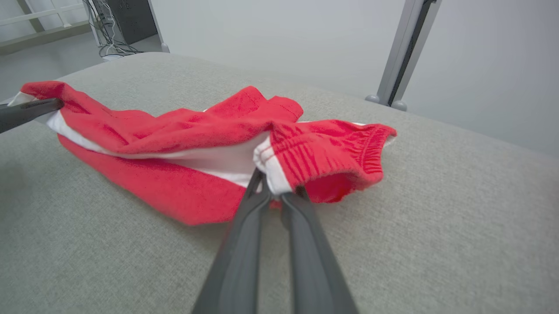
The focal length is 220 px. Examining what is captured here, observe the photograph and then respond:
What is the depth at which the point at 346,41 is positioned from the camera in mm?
550

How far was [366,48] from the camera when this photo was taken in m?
0.54

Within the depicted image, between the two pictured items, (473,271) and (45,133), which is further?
(45,133)

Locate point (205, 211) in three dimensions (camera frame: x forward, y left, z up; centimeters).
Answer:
(14.4, 5.1, -3.9)

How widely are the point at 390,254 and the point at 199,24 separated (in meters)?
0.94

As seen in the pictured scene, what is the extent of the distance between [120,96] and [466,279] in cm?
45.4

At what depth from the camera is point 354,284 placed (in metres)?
0.14

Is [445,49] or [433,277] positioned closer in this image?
[433,277]

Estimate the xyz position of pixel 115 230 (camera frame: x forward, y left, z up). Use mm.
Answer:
(166, 131, -61)

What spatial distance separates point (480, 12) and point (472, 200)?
1.426 ft

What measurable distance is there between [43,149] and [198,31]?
752 mm

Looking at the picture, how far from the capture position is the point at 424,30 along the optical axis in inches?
17.92

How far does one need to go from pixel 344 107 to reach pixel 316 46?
37.1 cm

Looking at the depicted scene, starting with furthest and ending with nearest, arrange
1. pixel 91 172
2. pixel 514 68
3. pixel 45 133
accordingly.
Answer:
pixel 514 68 → pixel 45 133 → pixel 91 172

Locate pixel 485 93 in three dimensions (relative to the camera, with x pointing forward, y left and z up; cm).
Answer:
(45.4, -45.8, 13.2)

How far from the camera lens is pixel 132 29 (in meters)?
1.74

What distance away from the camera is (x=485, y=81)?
443 mm

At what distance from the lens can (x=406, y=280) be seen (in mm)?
136

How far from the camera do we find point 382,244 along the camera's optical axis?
15.4 centimetres

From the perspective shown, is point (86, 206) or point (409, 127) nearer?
point (86, 206)

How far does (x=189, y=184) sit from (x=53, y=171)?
18.0cm

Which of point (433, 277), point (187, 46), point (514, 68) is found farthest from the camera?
point (187, 46)

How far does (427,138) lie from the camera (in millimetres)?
258
